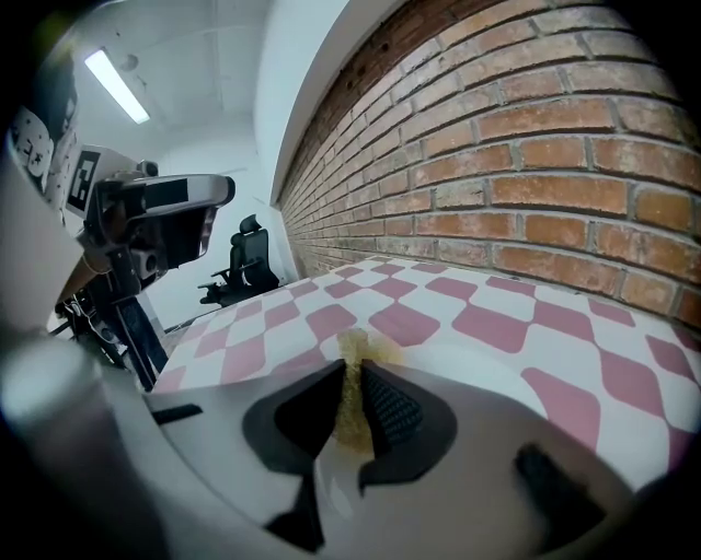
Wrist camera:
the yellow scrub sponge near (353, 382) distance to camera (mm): 103
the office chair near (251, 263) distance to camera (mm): 1626
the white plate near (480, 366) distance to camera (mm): 112
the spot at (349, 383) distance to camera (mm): 103
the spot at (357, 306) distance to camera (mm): 271
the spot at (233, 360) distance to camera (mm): 186
